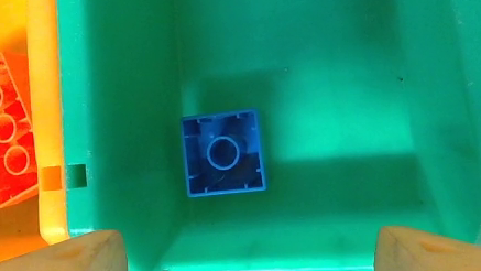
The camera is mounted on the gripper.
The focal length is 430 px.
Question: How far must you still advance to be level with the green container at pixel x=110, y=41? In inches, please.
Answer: 2.5

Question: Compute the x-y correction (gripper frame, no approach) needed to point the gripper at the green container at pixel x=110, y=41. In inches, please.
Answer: 1.7 left / 1.0 up

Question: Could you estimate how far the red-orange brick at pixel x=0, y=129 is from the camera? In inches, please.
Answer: 7.7

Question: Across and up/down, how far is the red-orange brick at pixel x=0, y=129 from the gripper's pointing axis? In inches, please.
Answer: 4.4 left / 1.2 down

